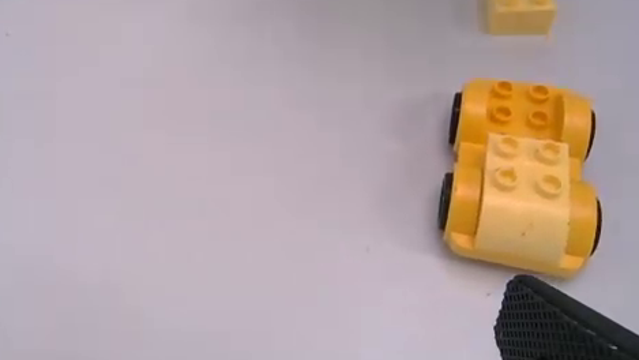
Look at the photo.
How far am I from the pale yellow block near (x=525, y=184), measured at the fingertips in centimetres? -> About 16.5 centimetres.
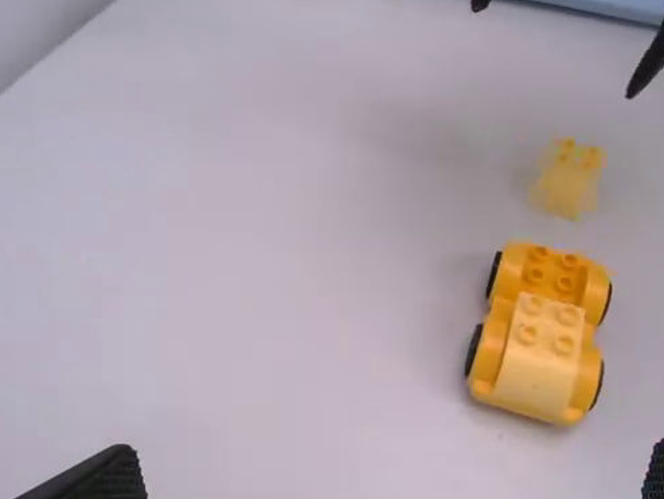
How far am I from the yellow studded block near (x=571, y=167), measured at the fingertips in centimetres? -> About 27.6 centimetres.
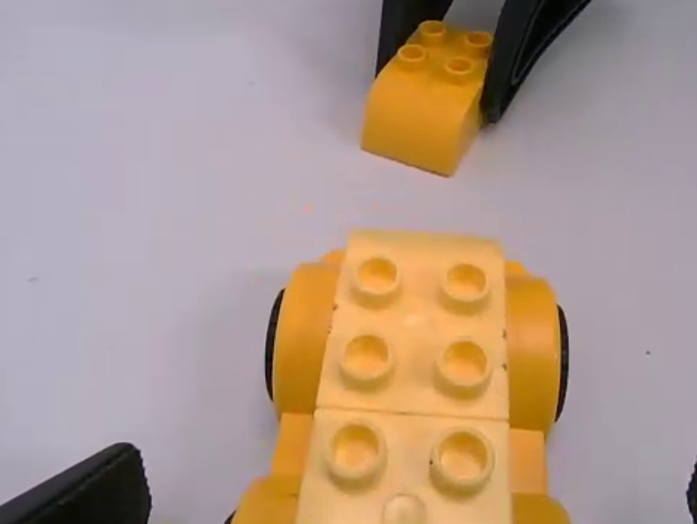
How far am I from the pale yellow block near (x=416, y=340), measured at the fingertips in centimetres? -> About 2.2 centimetres.
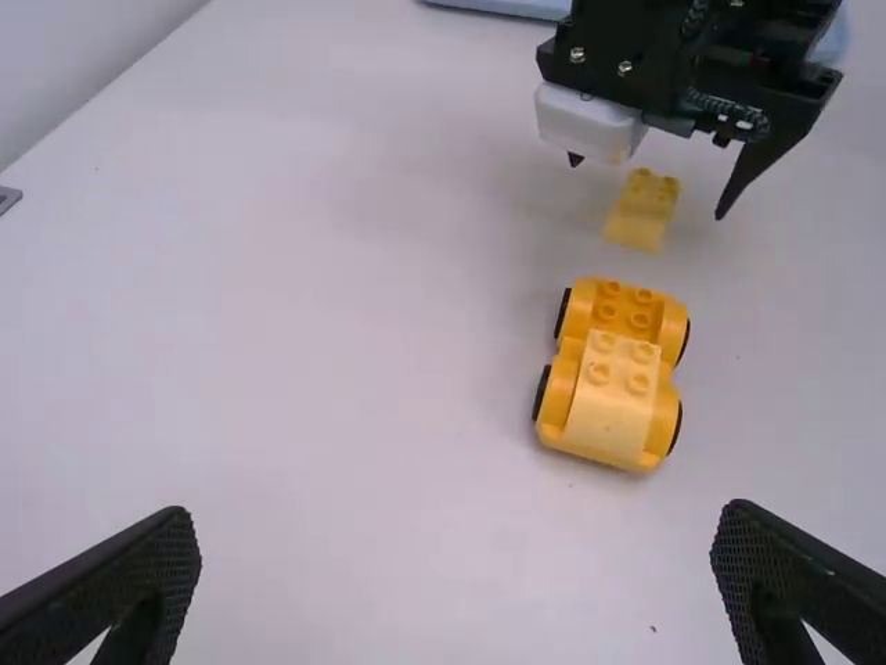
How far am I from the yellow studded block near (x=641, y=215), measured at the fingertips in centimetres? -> About 26.2 centimetres.
